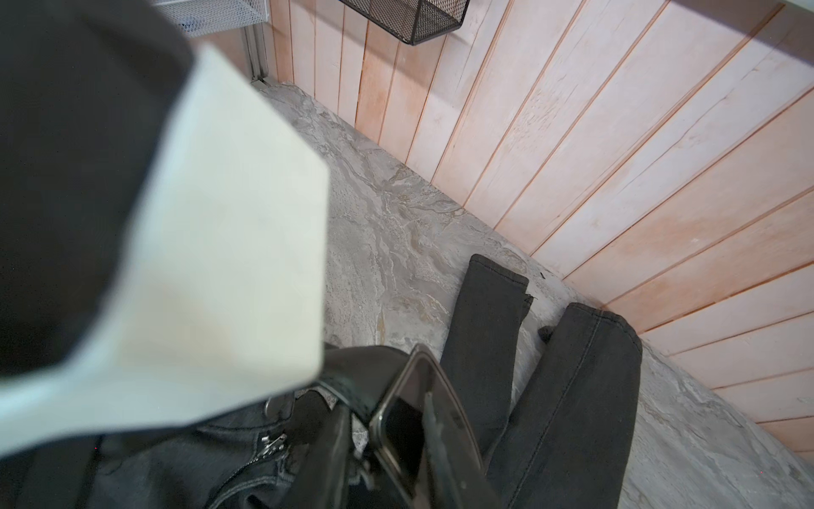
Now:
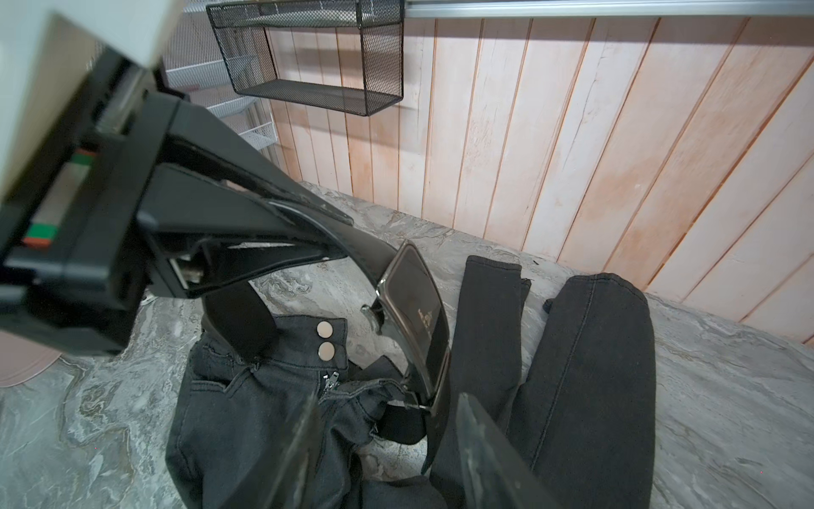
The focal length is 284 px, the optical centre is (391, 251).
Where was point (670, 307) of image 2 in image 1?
[658, 360]
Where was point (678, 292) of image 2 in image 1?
[670, 347]
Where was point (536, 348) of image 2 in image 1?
[525, 383]
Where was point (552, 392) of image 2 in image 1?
[535, 440]
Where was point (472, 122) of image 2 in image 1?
[537, 92]
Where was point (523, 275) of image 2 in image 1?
[527, 290]
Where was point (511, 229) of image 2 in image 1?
[529, 231]
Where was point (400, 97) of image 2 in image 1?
[458, 23]
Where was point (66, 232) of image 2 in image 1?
moved
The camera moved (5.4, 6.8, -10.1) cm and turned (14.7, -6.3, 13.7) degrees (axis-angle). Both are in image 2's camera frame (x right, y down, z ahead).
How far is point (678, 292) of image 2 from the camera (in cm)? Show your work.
In image 1: (670, 347)
Lens distortion: small
Without the rotation = (670, 347) rotated by (-14.7, 6.3, -13.7) degrees = (805, 362)
Disparity in x = 805 − 678 = 127 px
Pixels from centre = 805 − 391 = 414 px
Depth = (focal length × move right − pixels from centre × move ahead) ÷ disparity = (284 × 5.4 − 414 × (-10.1)) ÷ 127 = (1533.6 − (-4181.4)) ÷ 127 = 5715 ÷ 127 = 45.0 cm
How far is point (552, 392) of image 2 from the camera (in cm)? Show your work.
In image 1: (535, 440)
Lens distortion: small, but non-square pixels can throw off triangulation
Depth ≈ 35.5 cm
